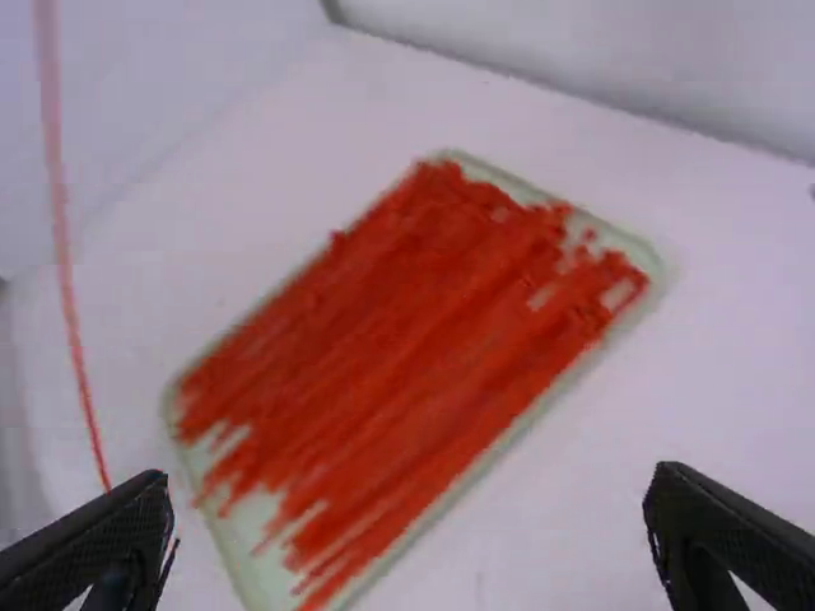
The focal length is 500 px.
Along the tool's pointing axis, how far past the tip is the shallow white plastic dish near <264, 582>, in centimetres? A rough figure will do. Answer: 15cm along the approach axis.
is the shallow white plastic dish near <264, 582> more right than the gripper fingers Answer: No.
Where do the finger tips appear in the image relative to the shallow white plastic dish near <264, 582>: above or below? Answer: The finger tips appear above the shallow white plastic dish near <264, 582> in the image.
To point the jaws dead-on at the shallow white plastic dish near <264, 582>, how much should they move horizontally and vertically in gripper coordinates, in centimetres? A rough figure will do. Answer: You'd move 10cm to the left and 24cm down.
